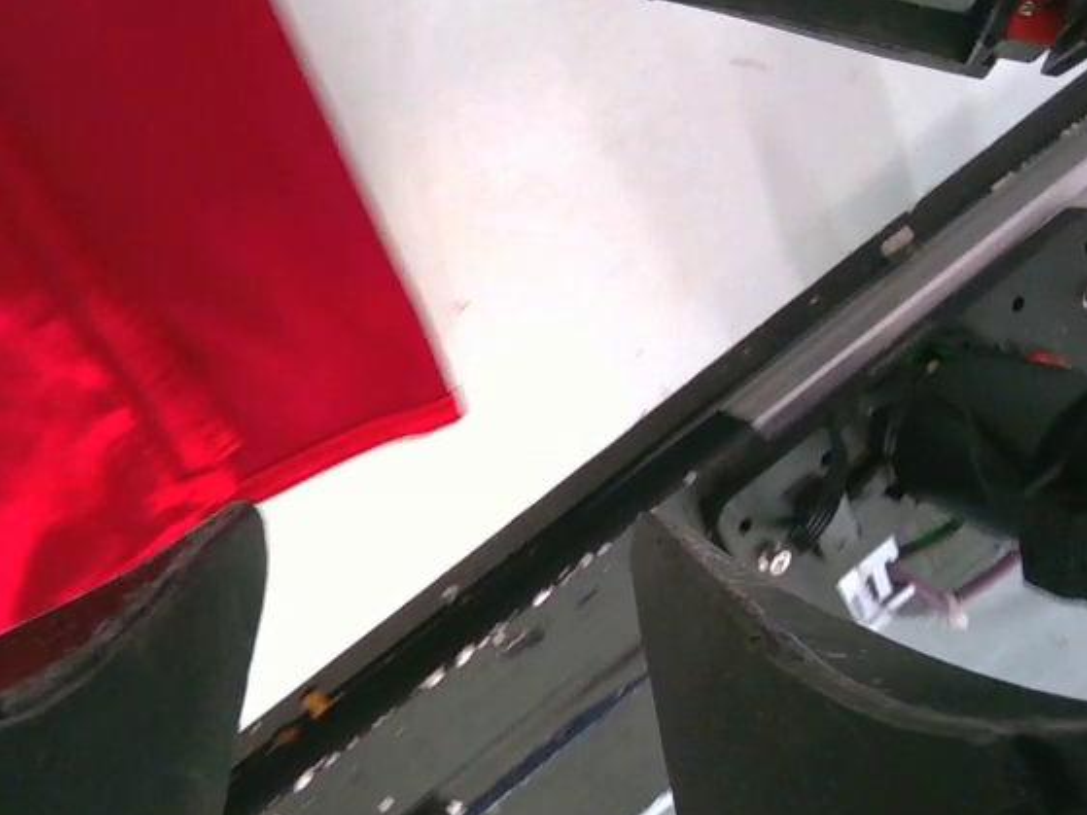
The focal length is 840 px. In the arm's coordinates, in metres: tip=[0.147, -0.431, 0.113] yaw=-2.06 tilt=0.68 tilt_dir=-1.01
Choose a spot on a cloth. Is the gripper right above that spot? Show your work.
Cloth: pixel (4, 251)
Going straight down, the gripper lands at: (317, 402)
Gap right in the picture: about -0.073 m
Gap up in the picture: about 0.045 m
Picture right, in the arm's axes = (cos(yaw), sin(yaw)) = (cos(-2.06), sin(-2.06)) = (-0.470, -0.883)
Picture up, in the arm's axes = (-sin(yaw), cos(yaw)) = (0.883, -0.470)
Move = gap right * picture right + gap up * picture up = -0.073 * (-0.470, -0.883) + 0.045 * (0.883, -0.470) = (0.074, 0.043) m
Goal = tip + move = (0.147, -0.431) + (0.074, 0.043) = (0.221, -0.388) m
Distance to move = sqrt(0.074^2 + 0.043^2) = 0.086 m
Lined up (within 0.02 m)? 0.086 >= 0.02, so no
